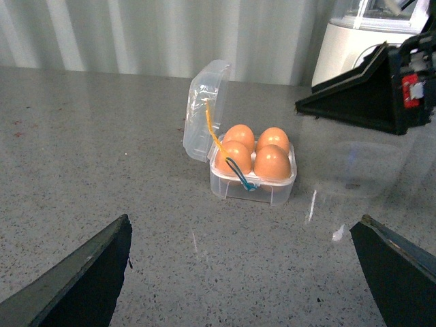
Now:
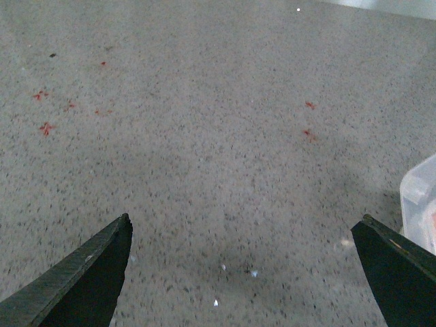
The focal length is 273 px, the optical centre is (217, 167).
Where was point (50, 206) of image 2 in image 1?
[15, 162]
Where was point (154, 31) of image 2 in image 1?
[97, 95]
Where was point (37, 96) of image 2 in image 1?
[15, 123]
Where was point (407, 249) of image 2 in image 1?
on the gripper
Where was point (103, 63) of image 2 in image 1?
[60, 109]
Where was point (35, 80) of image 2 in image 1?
[14, 117]
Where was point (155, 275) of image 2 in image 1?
[72, 181]
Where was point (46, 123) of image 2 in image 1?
[19, 133]
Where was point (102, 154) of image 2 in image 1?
[51, 143]
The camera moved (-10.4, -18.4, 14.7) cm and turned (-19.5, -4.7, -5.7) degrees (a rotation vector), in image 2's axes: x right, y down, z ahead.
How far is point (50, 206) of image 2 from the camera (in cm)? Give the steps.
In image 1: (15, 162)
Lens distortion: small
Without the rotation = (15, 162) rotated by (19.5, 4.7, 5.7) degrees = (40, 48)
Shift in y = 48 - 206 = -158 px
Pixels from centre = 48 - 167 = -119 px
Depth = (focal length · move down - pixels from centre · move ahead) / shift = (273 · (-18.4) - (-119) · 14.7) / (-158) = (-5023.2 - (-1749.3)) / (-158) = -3273.9 / (-158) = 20.7 cm
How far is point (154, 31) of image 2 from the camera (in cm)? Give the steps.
In image 1: (97, 95)
Lens distortion: small
Without the rotation = (97, 95) rotated by (19.5, 4.7, 5.7) degrees = (118, -27)
Shift in y = -27 - 31 = -58 px
Pixels from centre = -27 - 167 = -194 px
Depth = (focal length · move down - pixels from centre · move ahead) / shift = (273 · (-18.4) - (-194) · 14.7) / (-58) = (-5023.2 - (-2851.8)) / (-58) = -2171.4 / (-58) = 37.4 cm
